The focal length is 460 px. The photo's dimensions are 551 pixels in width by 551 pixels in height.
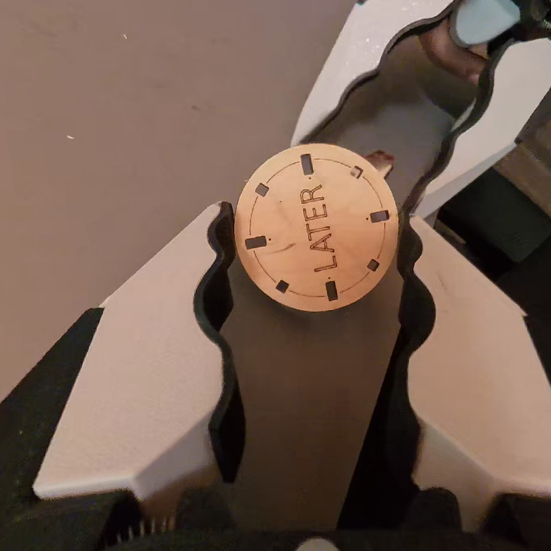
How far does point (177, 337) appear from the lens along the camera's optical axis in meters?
0.089

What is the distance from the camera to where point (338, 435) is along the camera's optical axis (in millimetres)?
165

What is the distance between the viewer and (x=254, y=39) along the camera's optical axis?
0.231 meters

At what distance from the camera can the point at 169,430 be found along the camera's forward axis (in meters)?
0.072

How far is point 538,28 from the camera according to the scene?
174 mm

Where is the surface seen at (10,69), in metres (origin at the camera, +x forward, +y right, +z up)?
(0.165, -0.089, 0.072)

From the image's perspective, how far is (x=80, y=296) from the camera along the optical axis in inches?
5.74

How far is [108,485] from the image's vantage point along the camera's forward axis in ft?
0.217

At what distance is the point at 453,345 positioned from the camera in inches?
3.21

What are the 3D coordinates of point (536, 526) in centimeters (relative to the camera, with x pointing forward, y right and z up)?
(5.6, 3.4, -3.2)

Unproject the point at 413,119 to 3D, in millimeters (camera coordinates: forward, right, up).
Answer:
(271, 88, 98)

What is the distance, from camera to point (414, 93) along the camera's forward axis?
0.283 meters
